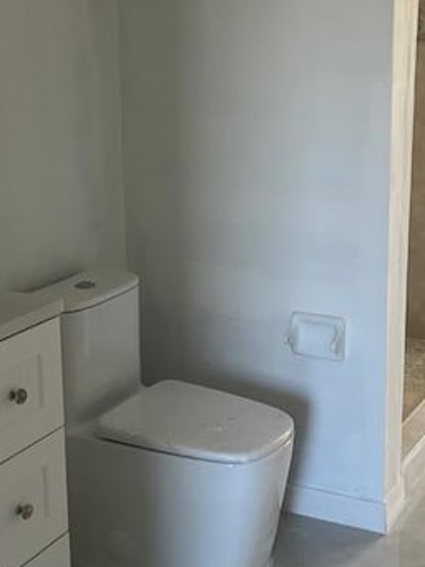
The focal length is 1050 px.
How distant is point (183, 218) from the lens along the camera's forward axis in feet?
10.0

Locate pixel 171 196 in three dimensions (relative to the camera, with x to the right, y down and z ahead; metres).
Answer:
(-0.12, -0.25, 3.06)

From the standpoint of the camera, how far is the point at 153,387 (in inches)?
112

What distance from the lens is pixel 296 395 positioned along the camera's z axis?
119 inches

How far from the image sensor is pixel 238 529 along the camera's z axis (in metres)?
2.56

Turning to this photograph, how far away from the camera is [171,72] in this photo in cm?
296

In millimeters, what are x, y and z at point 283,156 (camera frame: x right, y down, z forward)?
(194, -348, 2859)

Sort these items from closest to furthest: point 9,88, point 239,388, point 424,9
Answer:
point 9,88, point 239,388, point 424,9

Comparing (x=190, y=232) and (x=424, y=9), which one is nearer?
(x=190, y=232)

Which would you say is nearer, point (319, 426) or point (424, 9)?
point (319, 426)

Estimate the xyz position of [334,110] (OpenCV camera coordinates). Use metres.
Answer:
(0.32, -0.46, 2.74)

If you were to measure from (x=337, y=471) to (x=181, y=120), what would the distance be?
1.10 m

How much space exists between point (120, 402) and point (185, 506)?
36cm

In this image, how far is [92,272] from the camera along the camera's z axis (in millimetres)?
2875

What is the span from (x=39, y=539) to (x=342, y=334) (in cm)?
106

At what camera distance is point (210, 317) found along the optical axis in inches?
122

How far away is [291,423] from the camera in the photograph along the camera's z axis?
8.75 feet

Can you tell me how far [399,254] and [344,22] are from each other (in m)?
0.64

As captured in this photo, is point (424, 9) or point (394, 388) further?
point (424, 9)

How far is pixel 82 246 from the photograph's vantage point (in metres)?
3.01

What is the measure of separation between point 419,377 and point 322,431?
1091mm

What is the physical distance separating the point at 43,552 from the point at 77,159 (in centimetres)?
115

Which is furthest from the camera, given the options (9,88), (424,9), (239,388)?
(424,9)
